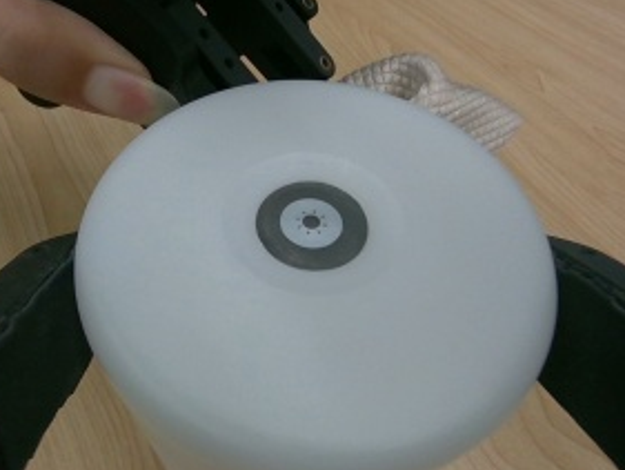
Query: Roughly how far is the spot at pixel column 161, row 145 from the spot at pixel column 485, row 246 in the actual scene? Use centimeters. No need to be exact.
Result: 5
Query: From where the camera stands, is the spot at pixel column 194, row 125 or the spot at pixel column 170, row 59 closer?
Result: spot at pixel column 194, row 125
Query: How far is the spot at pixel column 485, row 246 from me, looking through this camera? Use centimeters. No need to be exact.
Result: 7
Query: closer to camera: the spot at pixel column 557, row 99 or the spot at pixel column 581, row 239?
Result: spot at pixel column 581, row 239
